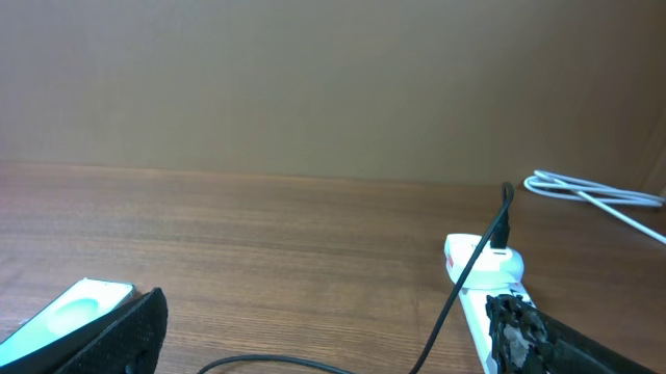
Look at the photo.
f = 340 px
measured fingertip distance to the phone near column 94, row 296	13.9 in
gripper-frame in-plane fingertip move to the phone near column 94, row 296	left: 9.5 in and down: 6.8 in
